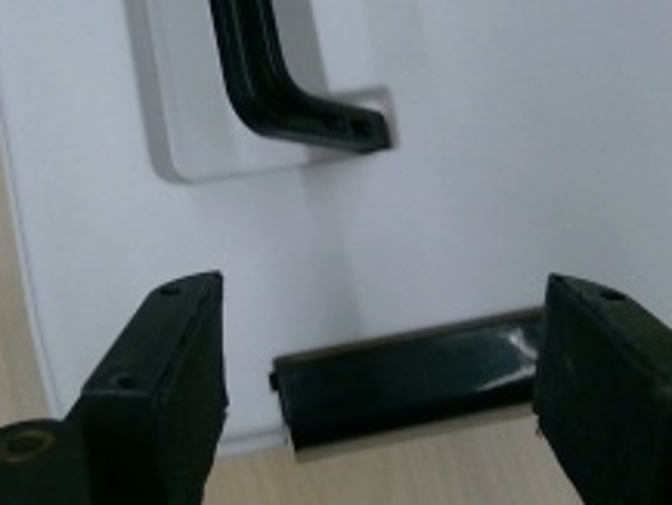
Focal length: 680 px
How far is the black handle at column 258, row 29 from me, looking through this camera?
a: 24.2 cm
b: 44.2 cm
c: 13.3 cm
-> c
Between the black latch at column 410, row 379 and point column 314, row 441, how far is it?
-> 2.7 cm
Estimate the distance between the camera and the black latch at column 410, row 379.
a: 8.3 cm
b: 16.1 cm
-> b
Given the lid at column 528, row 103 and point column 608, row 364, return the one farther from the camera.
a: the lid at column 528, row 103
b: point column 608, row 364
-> a
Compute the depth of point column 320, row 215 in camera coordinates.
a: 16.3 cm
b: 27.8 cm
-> a
